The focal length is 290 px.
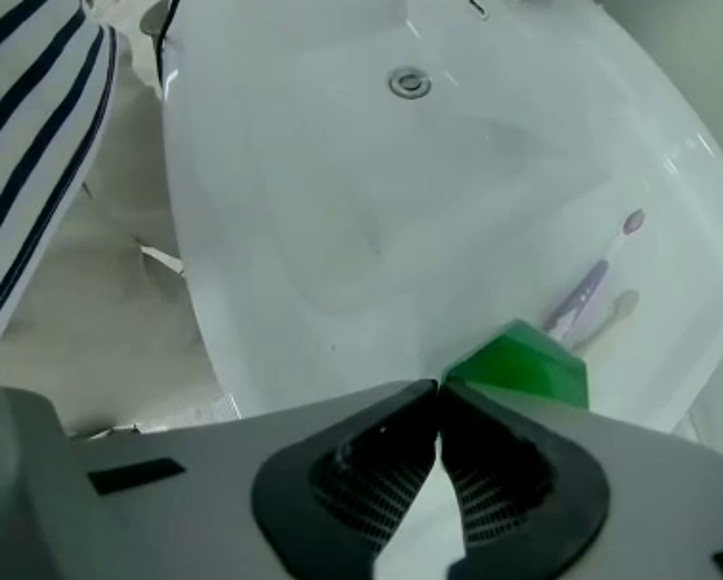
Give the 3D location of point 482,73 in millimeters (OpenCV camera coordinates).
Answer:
(158, -305, 310)

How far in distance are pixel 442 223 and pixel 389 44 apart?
0.340 metres

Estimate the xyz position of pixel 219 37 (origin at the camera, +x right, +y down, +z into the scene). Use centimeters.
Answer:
(-27.0, -39.8, 37.3)

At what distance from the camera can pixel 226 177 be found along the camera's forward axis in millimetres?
363

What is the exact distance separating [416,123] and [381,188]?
11.7 centimetres

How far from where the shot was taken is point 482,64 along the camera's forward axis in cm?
30.1

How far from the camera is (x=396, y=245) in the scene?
337 mm

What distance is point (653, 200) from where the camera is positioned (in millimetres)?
200

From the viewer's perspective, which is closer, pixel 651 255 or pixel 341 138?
pixel 651 255

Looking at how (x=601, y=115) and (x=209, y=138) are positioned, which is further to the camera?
(x=209, y=138)

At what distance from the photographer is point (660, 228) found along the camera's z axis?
19.9 centimetres

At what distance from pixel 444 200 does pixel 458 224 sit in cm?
3.9

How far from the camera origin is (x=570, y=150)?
0.826ft

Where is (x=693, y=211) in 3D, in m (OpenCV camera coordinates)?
(0.363, -0.072, 0.179)

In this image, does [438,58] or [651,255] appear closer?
[651,255]

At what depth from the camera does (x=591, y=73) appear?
0.206 metres

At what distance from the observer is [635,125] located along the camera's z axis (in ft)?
0.648

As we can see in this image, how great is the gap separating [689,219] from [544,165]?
0.191 metres

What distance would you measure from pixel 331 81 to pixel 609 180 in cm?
41.5

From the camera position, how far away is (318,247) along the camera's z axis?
1.141ft

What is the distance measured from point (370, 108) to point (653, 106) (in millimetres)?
381
